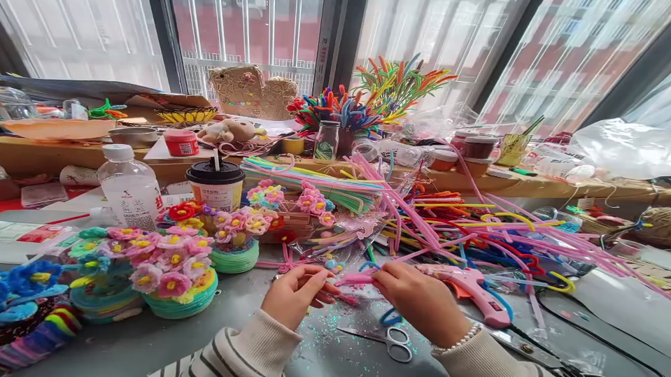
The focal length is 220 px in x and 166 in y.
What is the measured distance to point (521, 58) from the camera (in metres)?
1.052

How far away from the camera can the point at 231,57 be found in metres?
0.954

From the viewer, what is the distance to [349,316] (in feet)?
0.955

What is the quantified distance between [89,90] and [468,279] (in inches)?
50.87

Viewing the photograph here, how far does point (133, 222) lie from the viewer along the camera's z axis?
0.963 feet

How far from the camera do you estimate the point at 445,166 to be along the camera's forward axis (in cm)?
59.9

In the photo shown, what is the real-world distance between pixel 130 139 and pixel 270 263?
530 millimetres

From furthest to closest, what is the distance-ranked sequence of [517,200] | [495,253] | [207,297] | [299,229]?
[517,200] > [495,253] > [299,229] > [207,297]

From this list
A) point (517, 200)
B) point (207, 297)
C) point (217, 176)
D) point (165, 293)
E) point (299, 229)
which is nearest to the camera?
point (165, 293)

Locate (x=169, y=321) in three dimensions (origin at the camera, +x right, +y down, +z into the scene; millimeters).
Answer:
(-195, 209, 236)

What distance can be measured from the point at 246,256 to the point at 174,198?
22.9 cm

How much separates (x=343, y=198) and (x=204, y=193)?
23.9 cm

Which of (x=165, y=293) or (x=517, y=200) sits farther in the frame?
(x=517, y=200)

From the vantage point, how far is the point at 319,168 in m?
0.511

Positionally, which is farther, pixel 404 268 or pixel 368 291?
pixel 368 291

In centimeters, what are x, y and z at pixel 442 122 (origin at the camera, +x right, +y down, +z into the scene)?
(34.0, -28.4, 76.7)

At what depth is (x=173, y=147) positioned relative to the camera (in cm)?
41.5

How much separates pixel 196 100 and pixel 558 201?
129.9cm

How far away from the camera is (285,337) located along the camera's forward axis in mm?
184

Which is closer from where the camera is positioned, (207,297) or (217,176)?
(207,297)

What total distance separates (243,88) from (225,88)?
0.075 metres

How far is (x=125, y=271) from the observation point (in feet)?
0.735

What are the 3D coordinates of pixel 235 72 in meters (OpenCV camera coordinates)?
(-0.435, -0.665, 0.925)
